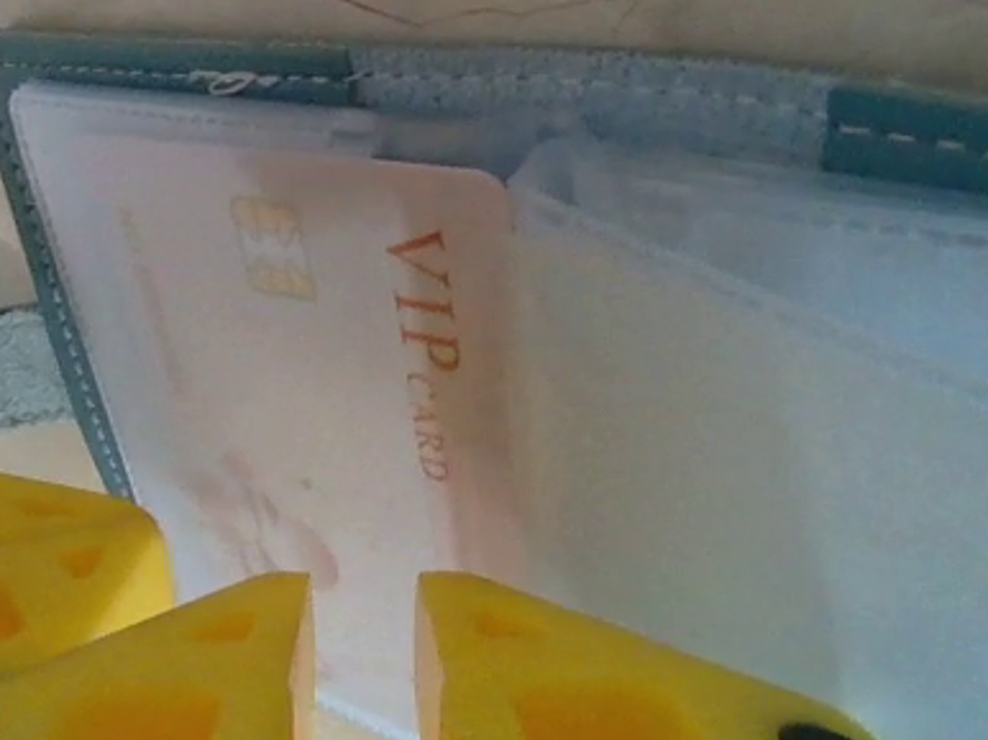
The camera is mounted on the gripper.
I need to know whether the open holder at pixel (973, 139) is less than 3 centimeters from the hand's fingertips. No.
